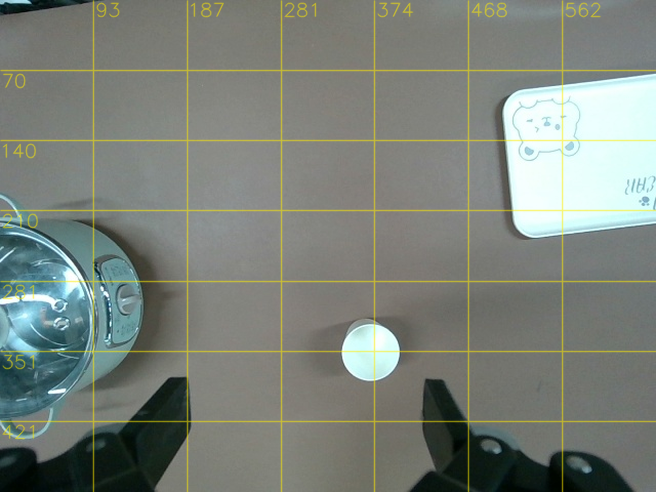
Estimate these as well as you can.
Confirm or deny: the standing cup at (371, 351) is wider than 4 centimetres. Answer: Yes.
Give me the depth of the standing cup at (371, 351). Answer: Around 52.9 centimetres.
